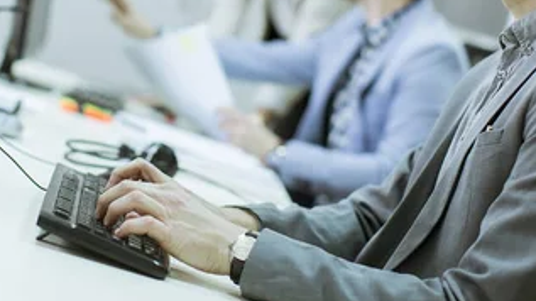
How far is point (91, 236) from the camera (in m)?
1.02
